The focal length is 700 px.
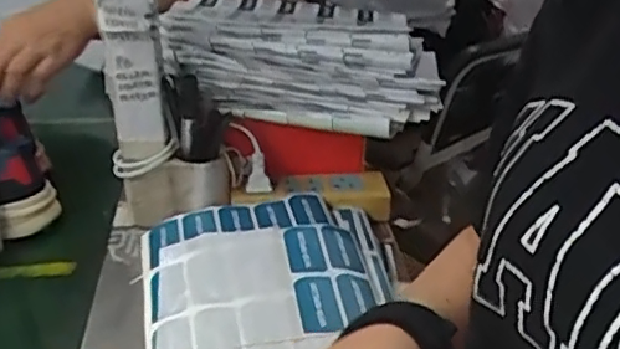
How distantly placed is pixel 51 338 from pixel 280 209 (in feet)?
0.796

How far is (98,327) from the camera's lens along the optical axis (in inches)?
22.13

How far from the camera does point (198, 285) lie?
0.546m

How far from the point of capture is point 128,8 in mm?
582

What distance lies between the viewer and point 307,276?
558 millimetres

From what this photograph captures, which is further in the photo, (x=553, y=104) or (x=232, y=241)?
(x=232, y=241)

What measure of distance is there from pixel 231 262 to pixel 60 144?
16.70 inches

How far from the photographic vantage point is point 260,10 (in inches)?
29.60

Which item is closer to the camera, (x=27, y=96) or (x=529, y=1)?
(x=27, y=96)

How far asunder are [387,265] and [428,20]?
26.24 inches

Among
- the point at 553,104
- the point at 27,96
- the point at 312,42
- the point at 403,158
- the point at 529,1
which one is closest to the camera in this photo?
the point at 553,104

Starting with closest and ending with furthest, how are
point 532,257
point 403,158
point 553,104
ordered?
point 532,257, point 553,104, point 403,158

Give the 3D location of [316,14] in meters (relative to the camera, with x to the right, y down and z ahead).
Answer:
(0.007, -0.173, 0.756)

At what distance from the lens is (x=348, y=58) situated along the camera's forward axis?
648 mm

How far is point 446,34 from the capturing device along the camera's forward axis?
48.08 inches

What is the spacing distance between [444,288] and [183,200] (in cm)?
36.0

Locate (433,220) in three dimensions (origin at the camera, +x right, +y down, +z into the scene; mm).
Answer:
(268, 100, 1522)

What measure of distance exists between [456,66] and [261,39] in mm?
455

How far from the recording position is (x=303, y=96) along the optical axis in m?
0.655

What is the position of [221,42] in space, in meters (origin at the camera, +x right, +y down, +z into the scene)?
(-0.084, -0.126, 0.671)

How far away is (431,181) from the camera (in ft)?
4.885

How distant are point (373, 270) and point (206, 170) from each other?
181 mm

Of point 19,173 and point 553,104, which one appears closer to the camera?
point 553,104
